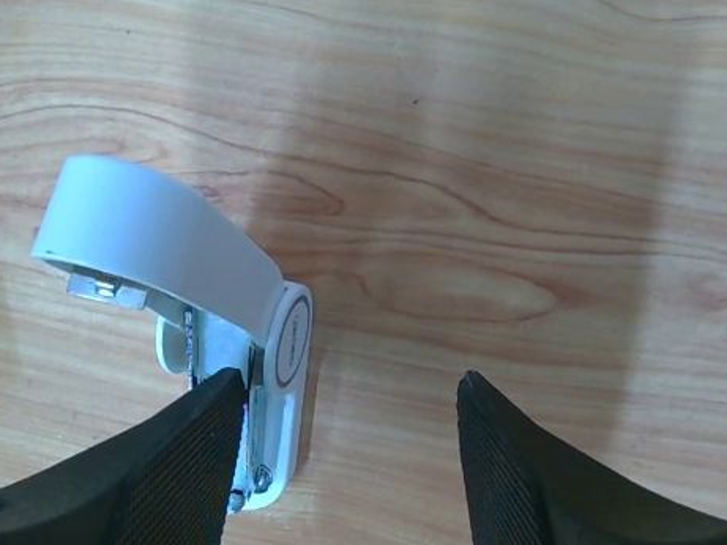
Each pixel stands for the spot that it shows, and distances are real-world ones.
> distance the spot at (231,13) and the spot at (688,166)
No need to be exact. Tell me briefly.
It's about 10 centimeters.
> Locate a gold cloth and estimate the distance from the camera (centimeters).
I can't answer that: there isn't a gold cloth in the photo.
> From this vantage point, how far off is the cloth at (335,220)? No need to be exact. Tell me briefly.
I can't spot any cloth.
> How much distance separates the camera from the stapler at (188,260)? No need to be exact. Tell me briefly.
I'd say 10 centimeters.
